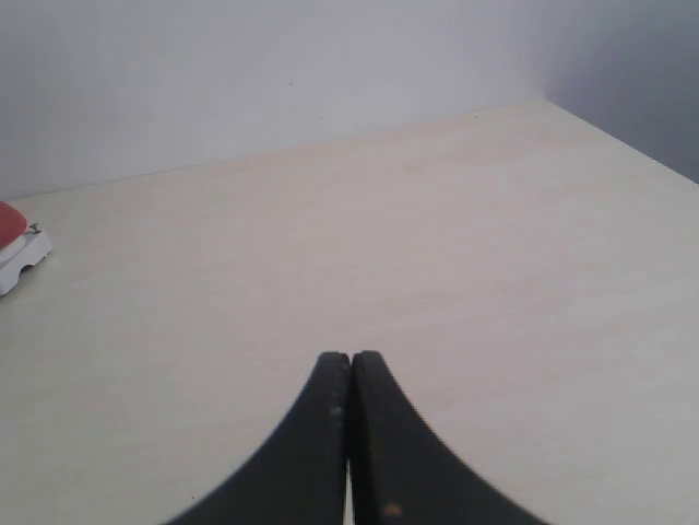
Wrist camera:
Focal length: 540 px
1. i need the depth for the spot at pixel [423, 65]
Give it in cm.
64.6 centimeters.
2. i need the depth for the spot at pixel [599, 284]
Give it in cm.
39.6 centimeters.
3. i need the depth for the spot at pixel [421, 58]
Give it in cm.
64.1 centimeters.
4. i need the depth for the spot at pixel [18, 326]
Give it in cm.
43.0 centimeters.
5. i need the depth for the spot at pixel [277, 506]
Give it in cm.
6.3 centimeters.
